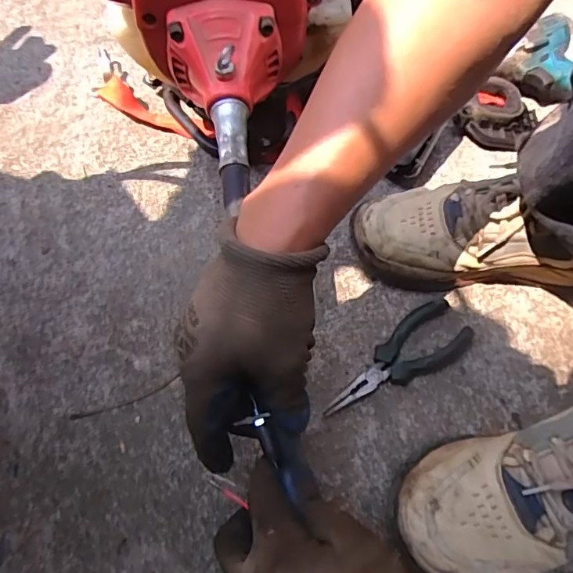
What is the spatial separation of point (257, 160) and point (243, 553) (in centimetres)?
41.8

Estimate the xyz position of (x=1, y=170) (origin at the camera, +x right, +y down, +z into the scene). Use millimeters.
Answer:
(-322, -131, 546)

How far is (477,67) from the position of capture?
0.869 feet

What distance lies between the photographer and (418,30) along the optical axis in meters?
0.246

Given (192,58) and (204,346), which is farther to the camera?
(192,58)

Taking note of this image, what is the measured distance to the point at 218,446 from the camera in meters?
0.301

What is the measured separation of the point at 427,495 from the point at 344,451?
3.39 inches

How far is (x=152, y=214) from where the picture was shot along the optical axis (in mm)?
527

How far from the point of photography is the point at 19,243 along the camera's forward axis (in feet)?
1.651

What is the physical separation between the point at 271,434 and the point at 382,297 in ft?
0.728

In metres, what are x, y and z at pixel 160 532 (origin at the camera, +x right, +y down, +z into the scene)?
(-0.103, 0.202, 0.398)

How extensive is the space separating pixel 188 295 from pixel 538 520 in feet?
1.156

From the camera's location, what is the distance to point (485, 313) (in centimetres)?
48.7

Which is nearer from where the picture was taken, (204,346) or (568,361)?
(204,346)

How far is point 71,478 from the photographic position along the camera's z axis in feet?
1.352

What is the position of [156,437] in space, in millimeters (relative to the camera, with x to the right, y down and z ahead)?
(-116, 135, 431)

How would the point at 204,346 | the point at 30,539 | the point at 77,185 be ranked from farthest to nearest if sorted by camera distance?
the point at 77,185, the point at 30,539, the point at 204,346

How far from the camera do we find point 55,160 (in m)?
0.553

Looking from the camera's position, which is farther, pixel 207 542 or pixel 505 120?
pixel 505 120

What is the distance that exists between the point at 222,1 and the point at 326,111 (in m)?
0.179

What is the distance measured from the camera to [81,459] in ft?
1.376

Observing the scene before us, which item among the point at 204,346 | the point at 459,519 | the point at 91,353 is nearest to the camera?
the point at 204,346

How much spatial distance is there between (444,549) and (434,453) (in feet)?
0.234
